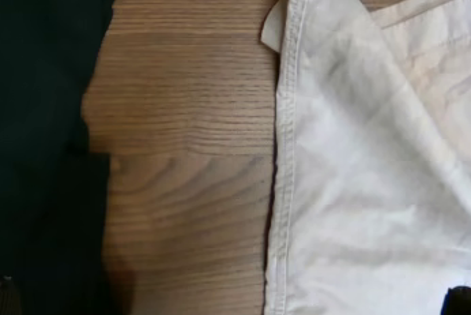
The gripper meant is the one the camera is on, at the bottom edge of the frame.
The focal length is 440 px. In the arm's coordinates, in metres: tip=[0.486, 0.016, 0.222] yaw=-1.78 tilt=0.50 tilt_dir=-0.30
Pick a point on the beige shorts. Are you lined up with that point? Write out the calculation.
Beige shorts: at (447, 190)
Spot straight below the gripper: (214, 205)
Gap right in the image ≈ 0.174 m
Gap up in the image ≈ 0.013 m
Image right, in the arm's axes = (cos(yaw), sin(yaw)) = (cos(-1.78), sin(-1.78)) = (-0.208, -0.978)
Image up, in the arm's axes = (-sin(yaw), cos(yaw)) = (0.978, -0.208)
Move = gap right × image right + gap up × image up = 0.174 × (-0.208, -0.978) + 0.013 × (0.978, -0.208) = (-0.023, -0.173) m
New position = tip + move = (0.486, 0.016) + (-0.023, -0.173) = (0.463, -0.157) m
Length of the move = √((-0.023)² + (-0.173)²) = 0.175 m
Lined up (within 0.02 m)? 0.175 ≥ 0.02, so no
